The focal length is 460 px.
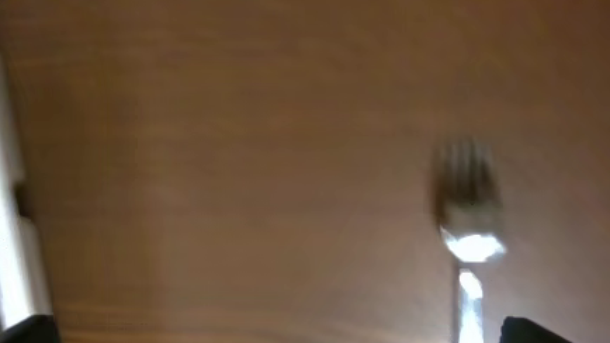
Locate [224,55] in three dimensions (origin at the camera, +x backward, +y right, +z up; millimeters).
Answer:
(-246, -44, 63)

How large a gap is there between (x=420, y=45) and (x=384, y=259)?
4.61 inches

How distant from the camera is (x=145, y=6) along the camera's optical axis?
0.802 feet

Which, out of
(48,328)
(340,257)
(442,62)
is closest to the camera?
(48,328)

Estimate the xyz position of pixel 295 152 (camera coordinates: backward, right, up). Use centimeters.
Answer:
(-25.3, -0.6, 1.0)

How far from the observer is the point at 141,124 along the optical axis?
0.844 ft

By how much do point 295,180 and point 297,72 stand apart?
0.194ft

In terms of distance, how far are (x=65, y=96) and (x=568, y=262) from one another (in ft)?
0.971

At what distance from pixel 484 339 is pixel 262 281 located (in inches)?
5.12

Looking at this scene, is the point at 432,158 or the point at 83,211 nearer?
the point at 432,158

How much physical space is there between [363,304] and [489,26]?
0.164 meters

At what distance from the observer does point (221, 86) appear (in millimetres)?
250

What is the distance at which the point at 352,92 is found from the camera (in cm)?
24.5

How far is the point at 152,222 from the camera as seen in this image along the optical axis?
268mm

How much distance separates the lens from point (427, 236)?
0.839 feet

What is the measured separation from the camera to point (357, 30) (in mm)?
239

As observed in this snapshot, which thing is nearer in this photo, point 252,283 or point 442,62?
point 442,62

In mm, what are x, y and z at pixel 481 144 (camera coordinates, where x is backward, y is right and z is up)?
(-244, 91, 14)

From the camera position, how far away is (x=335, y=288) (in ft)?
0.873

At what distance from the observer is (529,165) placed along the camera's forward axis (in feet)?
0.803

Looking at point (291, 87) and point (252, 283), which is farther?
point (252, 283)

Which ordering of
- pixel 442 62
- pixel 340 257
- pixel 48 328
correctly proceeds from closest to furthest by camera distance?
pixel 48 328
pixel 442 62
pixel 340 257

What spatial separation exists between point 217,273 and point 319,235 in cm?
6.6
